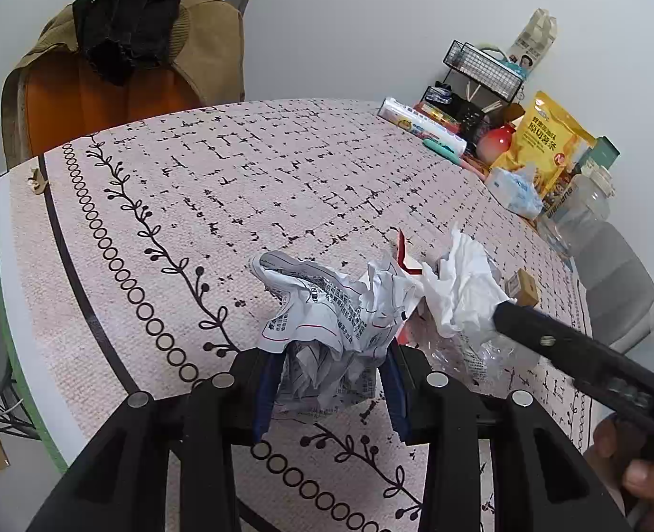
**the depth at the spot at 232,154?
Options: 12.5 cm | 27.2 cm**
27.2 cm

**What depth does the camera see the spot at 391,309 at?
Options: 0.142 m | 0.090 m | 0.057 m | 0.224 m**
0.090 m

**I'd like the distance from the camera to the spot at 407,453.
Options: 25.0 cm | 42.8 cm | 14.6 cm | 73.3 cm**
14.6 cm

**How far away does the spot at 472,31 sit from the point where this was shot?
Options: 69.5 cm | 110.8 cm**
69.5 cm

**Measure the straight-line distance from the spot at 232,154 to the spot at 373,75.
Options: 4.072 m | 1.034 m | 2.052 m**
1.034 m

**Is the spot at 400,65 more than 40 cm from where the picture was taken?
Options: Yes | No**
Yes

